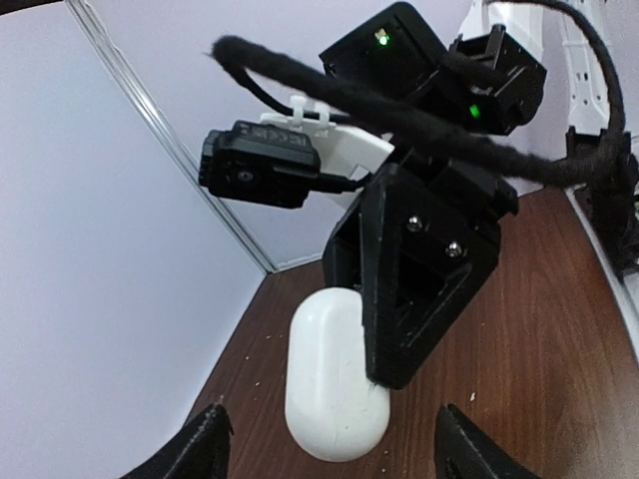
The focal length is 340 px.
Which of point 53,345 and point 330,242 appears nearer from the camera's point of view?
point 330,242

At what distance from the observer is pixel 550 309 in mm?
338

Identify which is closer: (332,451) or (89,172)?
(332,451)

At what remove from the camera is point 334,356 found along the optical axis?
0.366 feet

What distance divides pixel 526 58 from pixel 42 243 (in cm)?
72.4

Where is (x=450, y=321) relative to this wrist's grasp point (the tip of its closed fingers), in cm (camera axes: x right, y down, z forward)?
(4.8, -2.4, 3.3)

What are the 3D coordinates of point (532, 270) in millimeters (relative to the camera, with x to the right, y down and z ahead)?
(279, 29, 399)

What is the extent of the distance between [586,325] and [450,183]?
30.6 centimetres

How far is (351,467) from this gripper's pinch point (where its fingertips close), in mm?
306

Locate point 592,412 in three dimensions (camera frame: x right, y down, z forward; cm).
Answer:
(25.0, 15.4, 22.3)

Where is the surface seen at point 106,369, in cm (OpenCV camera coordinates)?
(-40.3, 21.8, 49.3)

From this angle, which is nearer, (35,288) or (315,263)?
(35,288)

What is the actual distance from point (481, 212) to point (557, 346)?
0.272 metres

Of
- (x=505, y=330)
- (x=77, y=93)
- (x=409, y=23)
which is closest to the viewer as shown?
(x=409, y=23)

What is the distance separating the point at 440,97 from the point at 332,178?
101 millimetres

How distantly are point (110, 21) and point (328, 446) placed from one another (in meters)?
0.960

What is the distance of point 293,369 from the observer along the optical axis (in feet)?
0.384

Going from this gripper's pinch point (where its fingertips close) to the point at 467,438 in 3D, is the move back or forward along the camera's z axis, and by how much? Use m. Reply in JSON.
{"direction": "back", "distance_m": 0.024}

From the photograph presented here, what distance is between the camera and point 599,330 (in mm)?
276

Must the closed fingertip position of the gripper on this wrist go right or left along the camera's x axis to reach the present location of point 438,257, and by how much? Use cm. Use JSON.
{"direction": "right", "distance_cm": 4.6}

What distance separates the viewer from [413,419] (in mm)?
338

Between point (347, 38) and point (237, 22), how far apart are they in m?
0.514

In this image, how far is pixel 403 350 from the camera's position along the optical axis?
0.378 feet

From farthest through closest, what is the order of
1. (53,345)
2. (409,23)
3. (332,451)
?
(53,345)
(409,23)
(332,451)

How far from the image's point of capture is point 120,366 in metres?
0.516

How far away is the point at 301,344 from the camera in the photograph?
0.390ft

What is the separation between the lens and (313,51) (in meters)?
0.539
